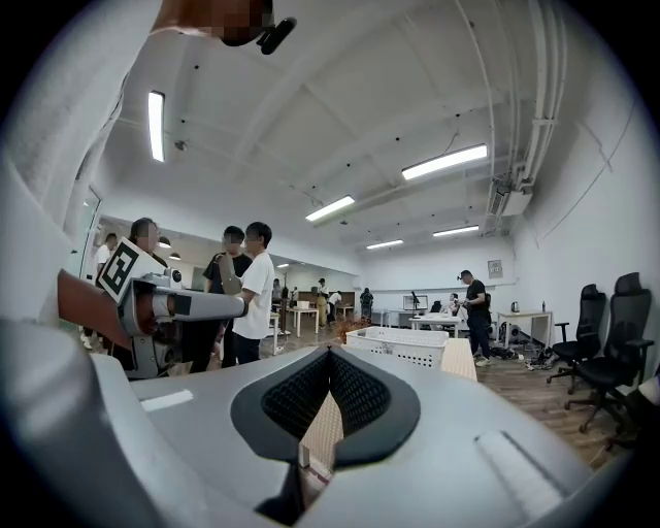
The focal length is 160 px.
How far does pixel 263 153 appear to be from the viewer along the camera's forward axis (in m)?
2.524

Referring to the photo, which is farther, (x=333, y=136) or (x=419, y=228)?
(x=419, y=228)

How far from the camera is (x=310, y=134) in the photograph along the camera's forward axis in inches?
85.39

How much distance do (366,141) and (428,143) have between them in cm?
107.4

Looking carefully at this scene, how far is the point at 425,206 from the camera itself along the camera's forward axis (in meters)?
3.555

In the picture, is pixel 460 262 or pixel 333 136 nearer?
pixel 333 136

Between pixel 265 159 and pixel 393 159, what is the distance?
2.507 meters

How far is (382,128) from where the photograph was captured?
192.7 centimetres

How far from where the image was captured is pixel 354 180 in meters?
3.172

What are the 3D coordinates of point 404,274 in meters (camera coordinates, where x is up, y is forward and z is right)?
(-0.362, 5.357, 2.697)

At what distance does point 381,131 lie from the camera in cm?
198.3

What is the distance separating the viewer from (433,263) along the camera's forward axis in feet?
15.290

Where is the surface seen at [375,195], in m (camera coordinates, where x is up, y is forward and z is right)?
(1.630, 3.402, 1.060)

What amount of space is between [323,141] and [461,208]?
374.5 cm

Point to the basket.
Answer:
(407, 347)

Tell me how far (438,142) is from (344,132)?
5.261 feet

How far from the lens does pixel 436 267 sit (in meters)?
4.577
